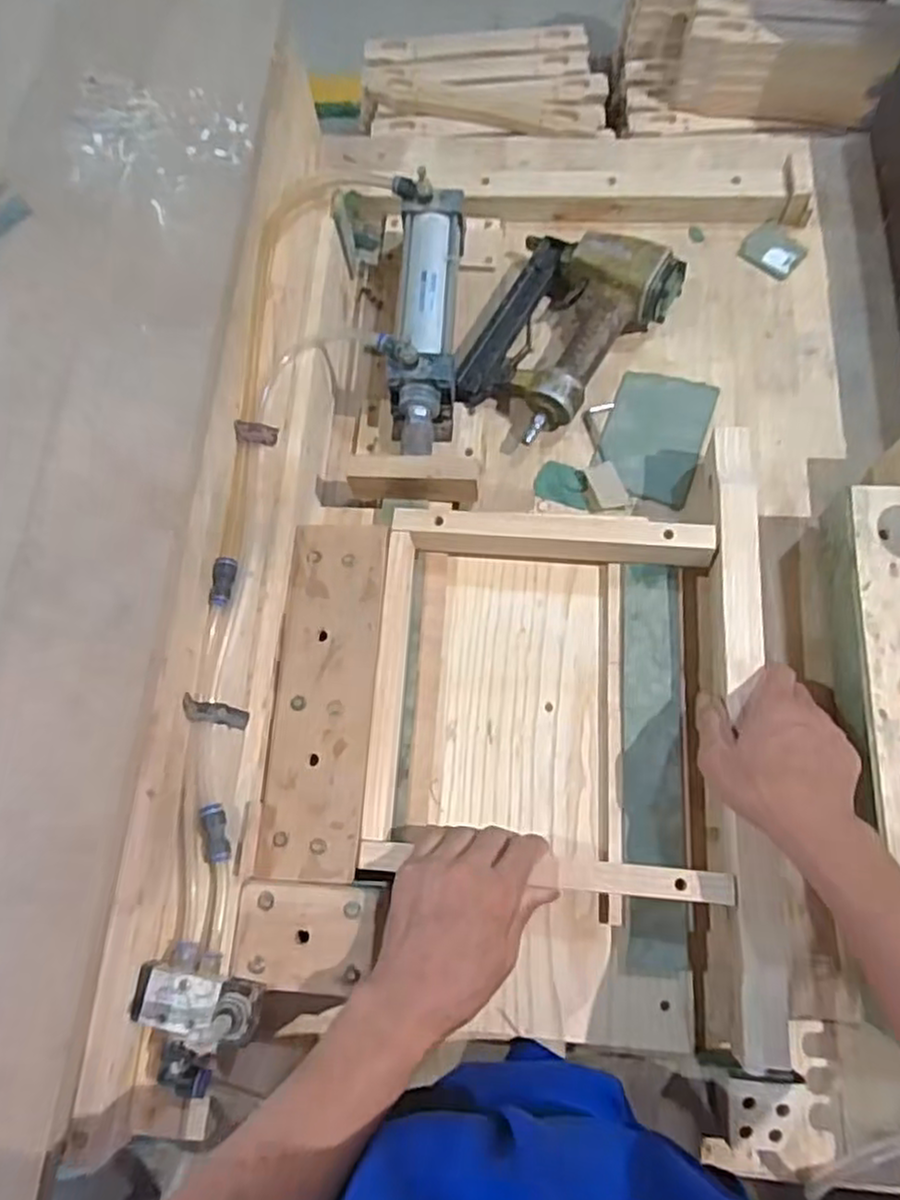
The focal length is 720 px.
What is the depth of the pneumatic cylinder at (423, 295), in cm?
68.5
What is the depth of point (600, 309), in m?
0.661
